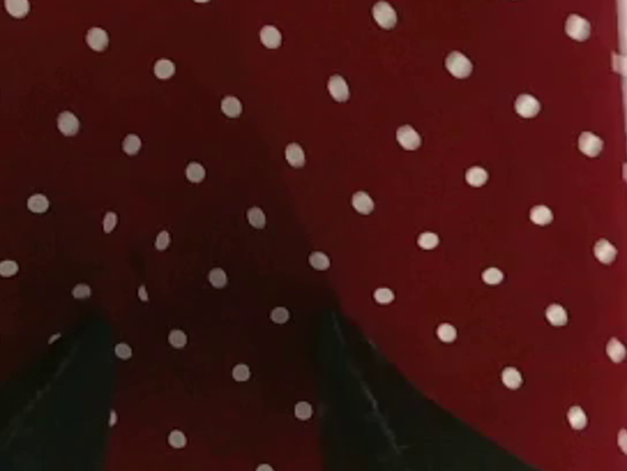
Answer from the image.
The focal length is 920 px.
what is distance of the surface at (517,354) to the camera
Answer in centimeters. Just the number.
17.4
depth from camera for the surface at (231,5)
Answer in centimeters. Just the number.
13.8
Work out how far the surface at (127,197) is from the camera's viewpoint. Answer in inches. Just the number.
5.7
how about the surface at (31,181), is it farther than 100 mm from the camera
yes
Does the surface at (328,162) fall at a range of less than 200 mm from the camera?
yes
